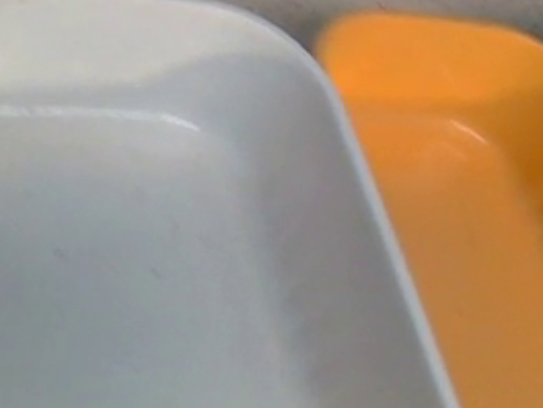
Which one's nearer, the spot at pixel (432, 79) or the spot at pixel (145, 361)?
spot at pixel (145, 361)
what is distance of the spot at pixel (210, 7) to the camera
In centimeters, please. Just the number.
30.7
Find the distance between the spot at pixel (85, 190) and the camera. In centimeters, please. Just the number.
31.2
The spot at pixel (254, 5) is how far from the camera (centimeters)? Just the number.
42.8
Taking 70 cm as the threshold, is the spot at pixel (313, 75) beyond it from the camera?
No
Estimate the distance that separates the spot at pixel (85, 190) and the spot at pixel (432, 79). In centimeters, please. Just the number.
18.8
